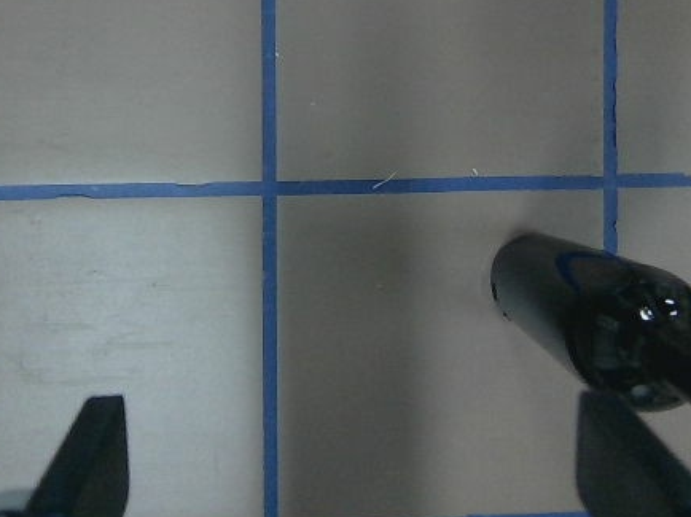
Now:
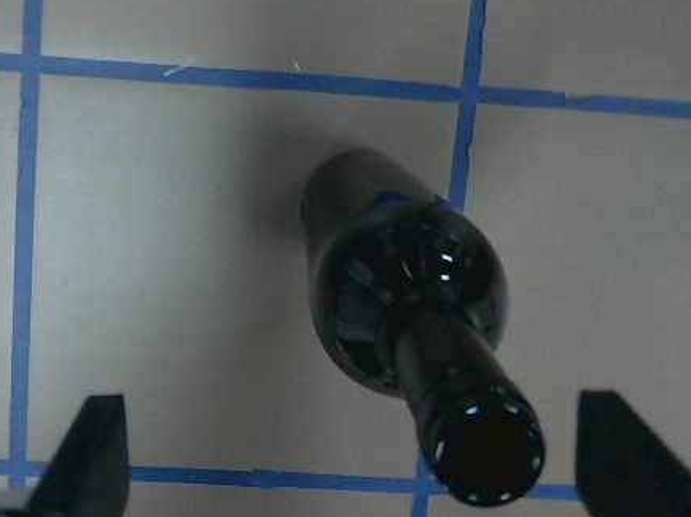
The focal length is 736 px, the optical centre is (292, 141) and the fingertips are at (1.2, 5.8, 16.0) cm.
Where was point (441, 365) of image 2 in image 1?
out of view
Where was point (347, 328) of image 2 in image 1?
[603, 361]
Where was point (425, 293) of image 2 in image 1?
[666, 327]
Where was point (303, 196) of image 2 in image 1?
[491, 274]
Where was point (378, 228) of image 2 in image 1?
[609, 289]
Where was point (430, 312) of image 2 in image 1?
[683, 338]
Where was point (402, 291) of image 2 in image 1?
[646, 329]
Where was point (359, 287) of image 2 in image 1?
[608, 332]
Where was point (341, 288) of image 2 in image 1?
[593, 335]
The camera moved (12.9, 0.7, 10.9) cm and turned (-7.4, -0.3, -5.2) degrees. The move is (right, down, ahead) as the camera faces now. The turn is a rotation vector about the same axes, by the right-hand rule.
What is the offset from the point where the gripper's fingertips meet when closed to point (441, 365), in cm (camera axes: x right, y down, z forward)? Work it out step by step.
Same point in image 1: out of view, so can't triangulate
Depth: about 19.8 cm
Right of the camera = (x - centre x) * depth / focal length = (441 - 292) * 19.8 / 736 = 4.0 cm
Down from the camera = (y - centre y) * depth / focal length = (365 - 141) * 19.8 / 736 = 6.0 cm
From the fingertips = (right, down, depth) - fingertips = (4.0, 6.0, 19.8) - (1.2, 5.8, 16.0) = (2.8, 0.2, 3.8) cm
Would closing now pinch that exact spot? no
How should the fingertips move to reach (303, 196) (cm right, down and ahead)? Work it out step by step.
Same point in image 1: (491, 274)
Lens distortion: small
Without the rotation = (491, 274) rotated by (7.4, 0.3, 5.2) degrees = (483, 195)
Disparity in x = 483 - 303 = 180 px
Pixels from centre = 483 - 292 = 191 px
Depth = (focal length * move right - pixels from centre * move ahead) / disparity = (736 * 12.9 - 191 * 10.9) / 180 = (9494.4 - 2081.9) / 180 = 7412.5 / 180 = 41.2 cm
Right of the camera = (x - centre x) * depth / focal length = (303 - 292) * 41.2 / 736 = 0.6 cm
Down from the camera = (y - centre y) * depth / focal length = (196 - 141) * 41.2 / 736 = 3.1 cm
From the fingertips = (right, down, depth) - fingertips = (0.6, 3.1, 41.2) - (1.2, 5.8, 16.0) = (-0.6, -2.7, 25.2) cm
Would closing now pinch that exact spot? no
